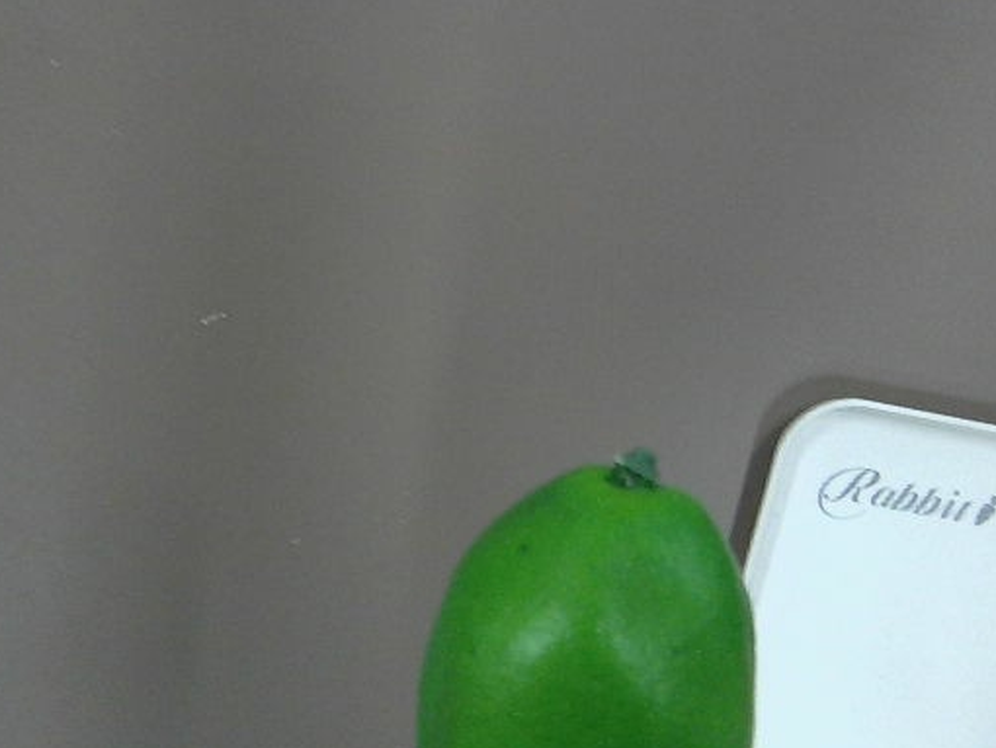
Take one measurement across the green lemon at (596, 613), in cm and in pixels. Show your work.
Physical size ≈ 5.1 cm
Edges: (440, 613), (748, 613)
Size in pixels = 748 − 440 = 308 px
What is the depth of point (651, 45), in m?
0.41
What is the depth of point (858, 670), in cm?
45.9
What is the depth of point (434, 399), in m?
0.44
